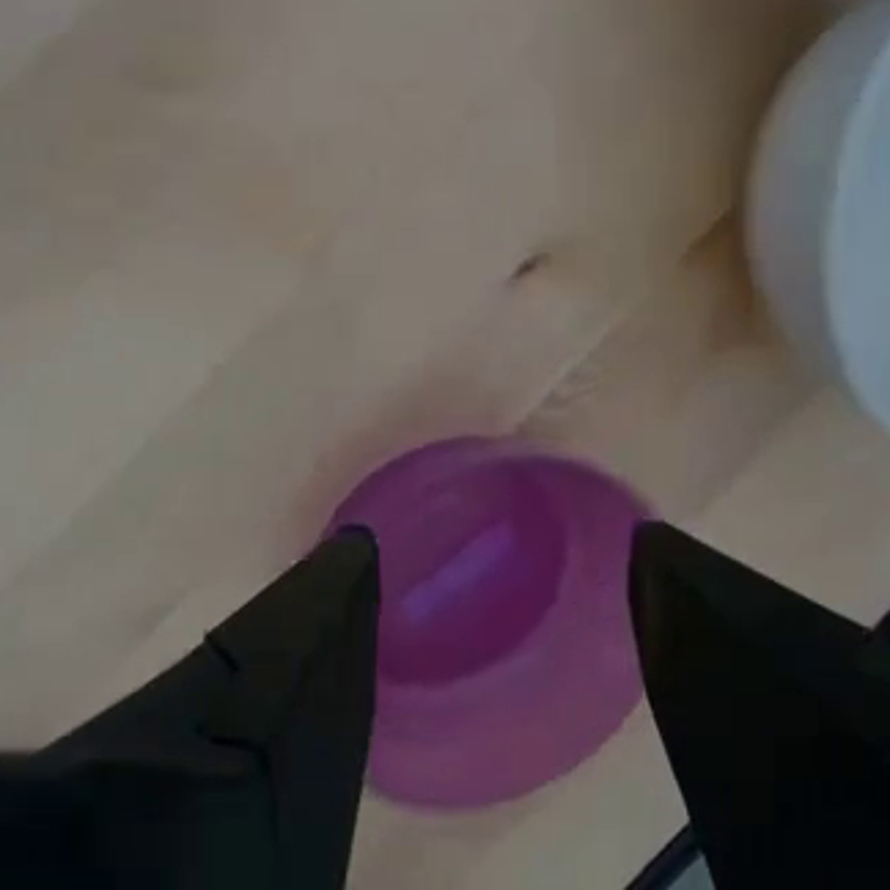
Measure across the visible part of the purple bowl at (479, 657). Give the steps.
Physical size ≈ 11.7 cm
Edge pixels: (475, 438), (533, 790)
Size in the image = √((533 - 475)² + (790 - 438)²) = 357 px
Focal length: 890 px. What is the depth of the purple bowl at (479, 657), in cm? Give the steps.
Distance from the camera = focal length · physical size / size in the image = 890 · 11.7 / 357 = 29.2 cm
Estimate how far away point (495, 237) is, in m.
0.27
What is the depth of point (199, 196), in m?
0.23
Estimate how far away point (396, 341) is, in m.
0.27
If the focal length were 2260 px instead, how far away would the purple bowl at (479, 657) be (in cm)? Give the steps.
Distance from the camera = focal length · physical size / size in the image = 2260 · 11.7 / 357 = 74.1 cm
